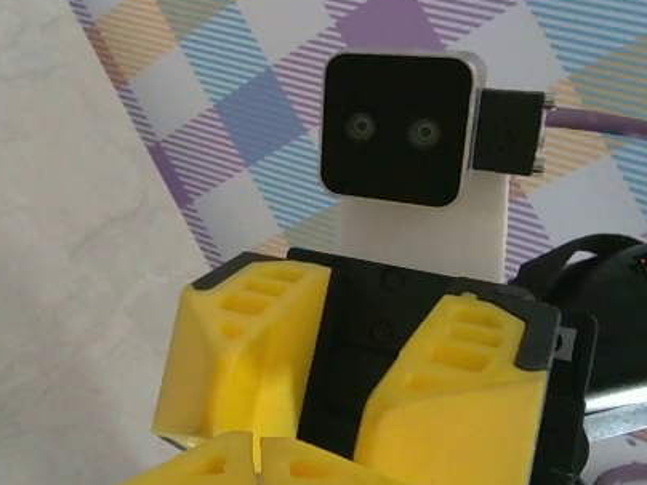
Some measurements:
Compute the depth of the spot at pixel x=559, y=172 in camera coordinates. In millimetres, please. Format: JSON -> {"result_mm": 677}
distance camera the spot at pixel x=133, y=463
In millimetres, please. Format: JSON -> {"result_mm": 491}
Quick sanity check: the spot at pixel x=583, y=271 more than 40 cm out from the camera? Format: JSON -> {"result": false}
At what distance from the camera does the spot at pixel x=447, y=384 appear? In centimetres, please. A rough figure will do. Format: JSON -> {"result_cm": 11}
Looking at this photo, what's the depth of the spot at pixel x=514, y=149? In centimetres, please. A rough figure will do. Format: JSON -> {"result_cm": 17}
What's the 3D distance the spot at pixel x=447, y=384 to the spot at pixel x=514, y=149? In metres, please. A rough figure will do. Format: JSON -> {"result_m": 0.09}
